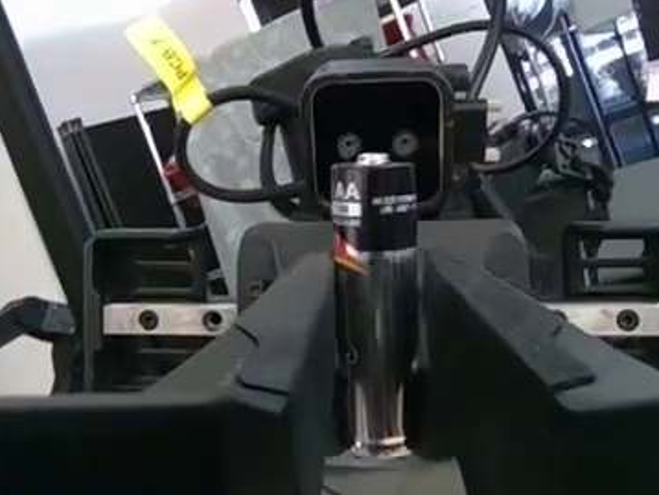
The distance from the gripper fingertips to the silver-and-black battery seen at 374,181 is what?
2.0 cm.

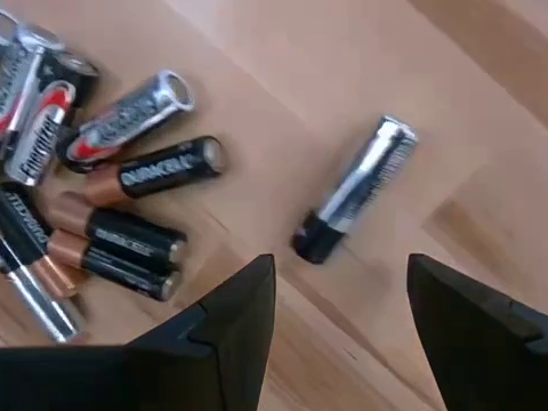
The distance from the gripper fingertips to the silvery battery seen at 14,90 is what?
12.4 cm.

